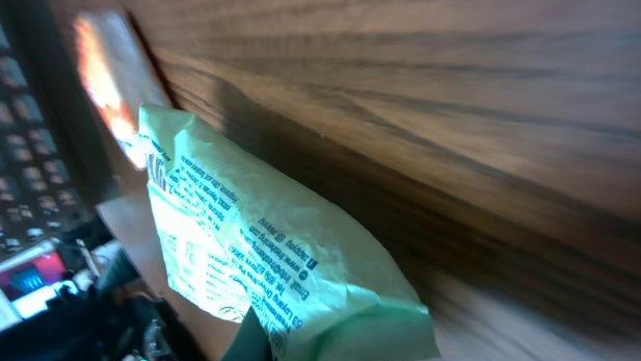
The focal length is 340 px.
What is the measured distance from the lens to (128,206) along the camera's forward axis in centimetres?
41.2

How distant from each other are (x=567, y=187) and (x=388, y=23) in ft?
0.164

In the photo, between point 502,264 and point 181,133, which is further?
point 181,133

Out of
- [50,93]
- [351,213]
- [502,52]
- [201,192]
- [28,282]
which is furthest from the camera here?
[28,282]

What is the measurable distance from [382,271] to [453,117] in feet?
0.120

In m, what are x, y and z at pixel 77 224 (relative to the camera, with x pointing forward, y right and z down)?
(0.408, -0.301, 0.054)

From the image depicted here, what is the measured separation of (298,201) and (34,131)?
0.408 metres

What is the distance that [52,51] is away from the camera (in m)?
0.346

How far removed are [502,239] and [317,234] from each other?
4.2 centimetres

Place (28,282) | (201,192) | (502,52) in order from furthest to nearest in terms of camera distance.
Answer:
1. (28,282)
2. (201,192)
3. (502,52)

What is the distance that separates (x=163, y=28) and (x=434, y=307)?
0.168m

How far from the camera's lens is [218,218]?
78mm

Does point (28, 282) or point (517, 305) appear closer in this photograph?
point (517, 305)

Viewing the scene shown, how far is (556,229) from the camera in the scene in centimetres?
6.7

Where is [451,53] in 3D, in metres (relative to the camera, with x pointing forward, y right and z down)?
(0.069, 0.027, -0.026)

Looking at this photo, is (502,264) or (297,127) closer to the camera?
(502,264)

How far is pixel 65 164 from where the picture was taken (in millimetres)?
377

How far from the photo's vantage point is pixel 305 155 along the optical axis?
116mm

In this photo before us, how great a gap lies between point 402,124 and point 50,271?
3.164 m

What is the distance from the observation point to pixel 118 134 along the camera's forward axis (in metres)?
0.186

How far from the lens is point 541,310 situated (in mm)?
75

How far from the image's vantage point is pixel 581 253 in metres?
0.065

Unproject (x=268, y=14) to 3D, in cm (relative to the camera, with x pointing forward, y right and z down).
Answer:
(10.4, -1.6, -5.2)
